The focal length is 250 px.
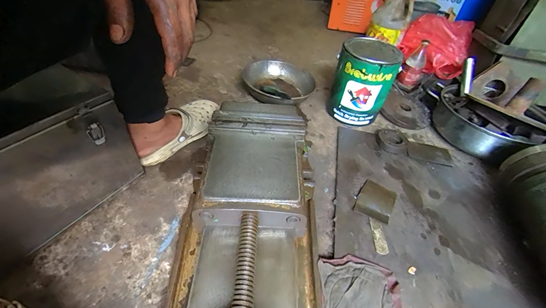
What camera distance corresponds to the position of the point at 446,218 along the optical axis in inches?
22.36

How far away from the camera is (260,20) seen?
1616mm

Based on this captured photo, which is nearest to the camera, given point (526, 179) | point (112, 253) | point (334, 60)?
point (112, 253)

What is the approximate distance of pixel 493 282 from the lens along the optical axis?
18.66 inches

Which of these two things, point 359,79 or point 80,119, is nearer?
point 80,119

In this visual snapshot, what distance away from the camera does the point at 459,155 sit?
0.728 metres

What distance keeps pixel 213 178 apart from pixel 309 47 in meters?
1.088

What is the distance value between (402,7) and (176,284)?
1.276 meters

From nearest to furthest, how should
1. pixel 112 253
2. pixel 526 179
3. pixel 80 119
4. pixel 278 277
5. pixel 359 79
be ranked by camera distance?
pixel 278 277, pixel 80 119, pixel 112 253, pixel 526 179, pixel 359 79

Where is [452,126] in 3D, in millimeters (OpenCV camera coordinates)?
(516, -78, 728)

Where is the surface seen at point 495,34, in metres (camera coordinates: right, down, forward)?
(0.753, -0.403, 0.857)

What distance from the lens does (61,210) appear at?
1.482 feet

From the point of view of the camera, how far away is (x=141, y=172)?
57.9cm

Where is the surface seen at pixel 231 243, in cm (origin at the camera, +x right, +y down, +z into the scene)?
(-6.7, 14.2, 40.5)

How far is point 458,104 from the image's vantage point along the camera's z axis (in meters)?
0.743

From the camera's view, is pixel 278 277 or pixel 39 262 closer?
pixel 278 277

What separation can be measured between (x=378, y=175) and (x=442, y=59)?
613 millimetres

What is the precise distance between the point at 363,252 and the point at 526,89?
60.1 cm

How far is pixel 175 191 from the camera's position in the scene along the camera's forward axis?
1.848 feet

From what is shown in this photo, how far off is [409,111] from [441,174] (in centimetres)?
25.9

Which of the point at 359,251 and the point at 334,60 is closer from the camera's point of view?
the point at 359,251

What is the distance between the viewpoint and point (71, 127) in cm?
40.4

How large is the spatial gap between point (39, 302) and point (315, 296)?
1.427 ft
